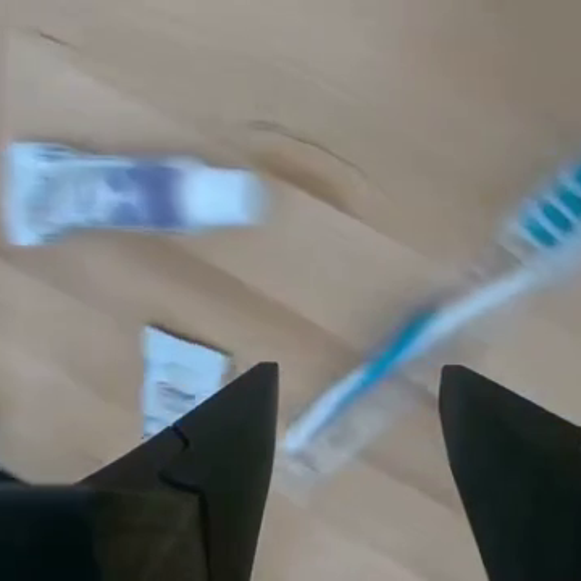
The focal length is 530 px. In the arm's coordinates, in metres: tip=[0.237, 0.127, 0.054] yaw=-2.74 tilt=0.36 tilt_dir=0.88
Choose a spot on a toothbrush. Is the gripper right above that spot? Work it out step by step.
Toothbrush: pixel (455, 323)
Going straight down, the gripper lands at: (421, 252)
Offset right in the image ≈ 0.013 m
Offset up in the image ≈ -0.020 m
Image right, in the arm's axes = (cos(yaw), sin(yaw)) = (cos(-2.74), sin(-2.74)) = (-0.920, -0.391)
Image up, in the arm's axes = (-sin(yaw), cos(yaw)) = (0.391, -0.920)
Move = offset right × image right + offset up × image up = 0.013 × (-0.920, -0.391) + (-0.020) × (0.391, -0.920) = (-0.020, 0.013) m
Target = tip + move = (0.237, 0.127) + (-0.020, 0.013) = (0.217, 0.140) m
Length of the move = √((-0.020)² + 0.013²) = 0.024 m
Lined up (within 0.02 m)? 0.024 ≥ 0.02, so no
